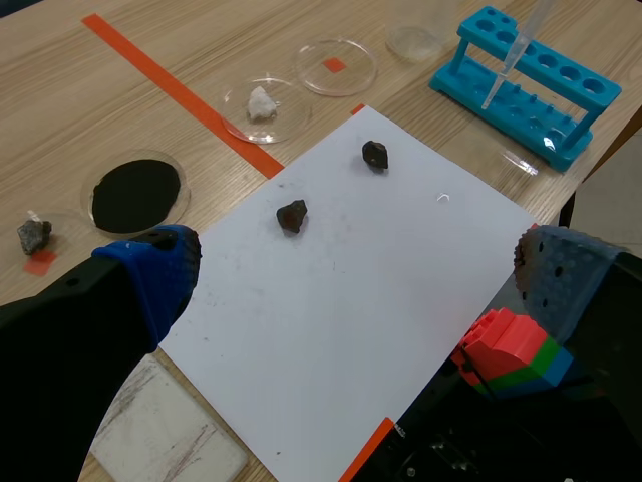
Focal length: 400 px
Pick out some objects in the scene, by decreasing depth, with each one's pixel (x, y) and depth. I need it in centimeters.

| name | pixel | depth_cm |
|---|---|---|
| petri dish | [336, 66] | 43.6 |
| clear plastic cup | [417, 30] | 42.8 |
| petri dish | [294, 109] | 40.1 |
| white rock | [260, 105] | 39.0 |
| blue test tube rack | [550, 133] | 38.3 |
| dark brown rock | [375, 155] | 36.1 |
| petri dish | [131, 193] | 34.4 |
| black powder | [135, 196] | 34.2 |
| dark brown rock | [290, 217] | 32.7 |
| petri dish | [72, 239] | 32.2 |
| white paper sheet | [324, 304] | 30.6 |
| dark brown rock | [34, 236] | 30.3 |

